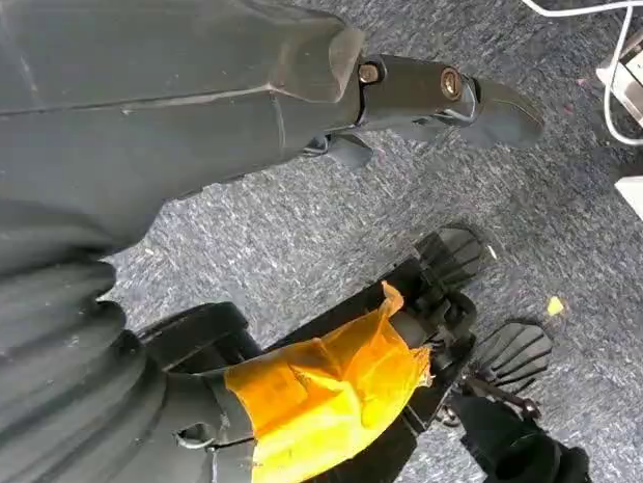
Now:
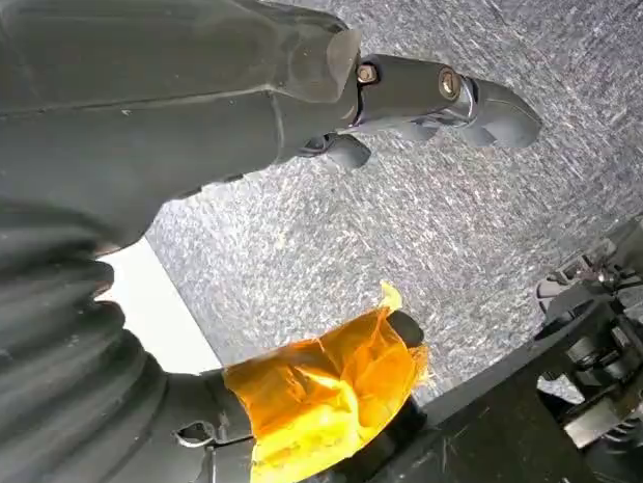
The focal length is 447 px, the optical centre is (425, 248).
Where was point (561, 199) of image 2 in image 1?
[375, 216]
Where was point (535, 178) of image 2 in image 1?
[352, 196]
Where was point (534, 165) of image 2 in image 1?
[351, 184]
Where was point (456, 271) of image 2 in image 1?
[275, 287]
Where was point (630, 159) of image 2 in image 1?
[430, 181]
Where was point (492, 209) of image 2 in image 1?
[311, 224]
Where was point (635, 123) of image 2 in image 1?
[434, 151]
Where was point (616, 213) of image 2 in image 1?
[421, 227]
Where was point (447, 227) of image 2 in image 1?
[266, 244]
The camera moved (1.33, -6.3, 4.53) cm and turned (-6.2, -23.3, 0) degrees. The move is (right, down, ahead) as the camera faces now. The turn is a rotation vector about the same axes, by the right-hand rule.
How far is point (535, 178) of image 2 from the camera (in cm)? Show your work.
Same point in image 1: (352, 196)
Lens distortion: small
Without the rotation = (352, 196) rotated by (6.2, 23.3, 0) degrees = (537, 144)
Parallax in y = 144 − 178 = -34 px
Pixels from centre = 144 − 248 = -104 px
Depth = (focal length × move down − pixels from centre × move ahead) ÷ parallax = (447 × (-6.3) − (-104) × 4.53) ÷ (-34) = (-2816.1 − (-471.12)) ÷ (-34) = -2344.98 ÷ (-34) = 69.0 cm
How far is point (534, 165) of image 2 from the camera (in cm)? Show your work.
Same point in image 1: (351, 184)
Lens distortion: small
Without the rotation = (351, 184) rotated by (6.2, 23.3, 0) degrees = (536, 132)
Parallax in y = 132 − 165 = -33 px
Pixels from centre = 132 − 248 = -116 px
Depth = (focal length × move down − pixels from centre × move ahead) ÷ parallax = (447 × (-6.3) − (-116) × 4.53) ÷ (-33) = (-2816.1 − (-525.48)) ÷ (-33) = -2290.62 ÷ (-33) = 69.4 cm
